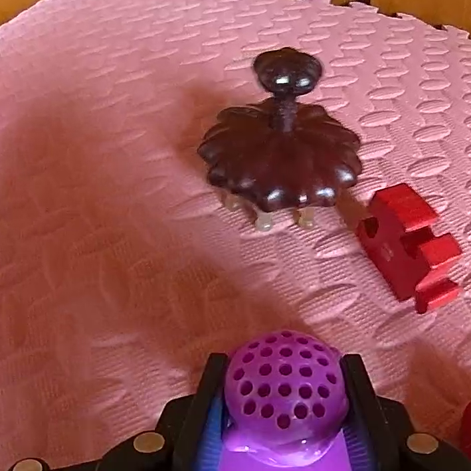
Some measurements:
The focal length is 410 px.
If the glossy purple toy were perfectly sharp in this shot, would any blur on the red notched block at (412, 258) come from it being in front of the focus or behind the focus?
behind the focus
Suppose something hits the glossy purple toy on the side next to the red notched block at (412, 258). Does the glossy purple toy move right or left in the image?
left
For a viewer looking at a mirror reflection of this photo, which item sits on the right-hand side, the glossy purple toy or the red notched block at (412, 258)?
the glossy purple toy
